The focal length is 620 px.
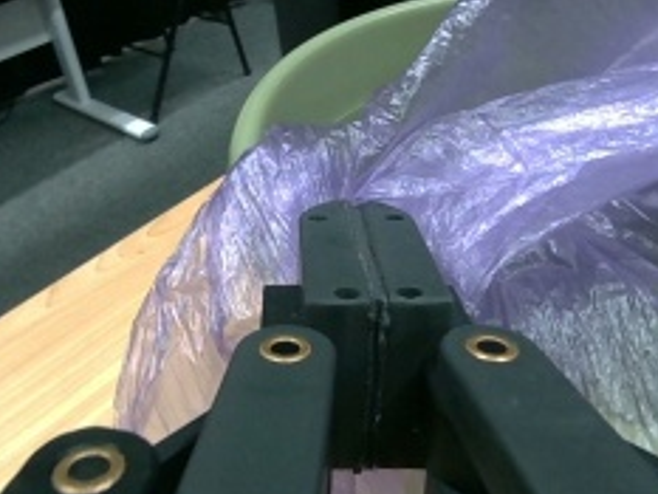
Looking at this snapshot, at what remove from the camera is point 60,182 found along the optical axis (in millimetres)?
1682

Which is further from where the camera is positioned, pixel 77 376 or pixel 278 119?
pixel 77 376

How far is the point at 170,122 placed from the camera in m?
1.915

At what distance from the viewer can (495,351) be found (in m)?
0.078

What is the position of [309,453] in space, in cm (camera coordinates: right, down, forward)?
(-0.2, 2.0, 5.9)

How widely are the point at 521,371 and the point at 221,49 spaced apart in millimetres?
2428

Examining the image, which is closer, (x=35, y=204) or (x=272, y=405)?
(x=272, y=405)

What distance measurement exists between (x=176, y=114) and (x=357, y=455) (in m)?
1.988

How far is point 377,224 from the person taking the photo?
4.00 inches

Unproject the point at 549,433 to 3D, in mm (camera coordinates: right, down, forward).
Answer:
(22, 19, 62)

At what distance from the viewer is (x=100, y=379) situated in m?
0.351

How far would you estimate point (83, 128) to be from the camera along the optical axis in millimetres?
1908

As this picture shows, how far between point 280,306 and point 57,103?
7.263 feet

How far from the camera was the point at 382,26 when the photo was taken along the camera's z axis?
229mm

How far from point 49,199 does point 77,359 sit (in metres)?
1.410

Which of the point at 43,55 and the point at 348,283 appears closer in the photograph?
the point at 348,283

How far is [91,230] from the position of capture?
1.516m
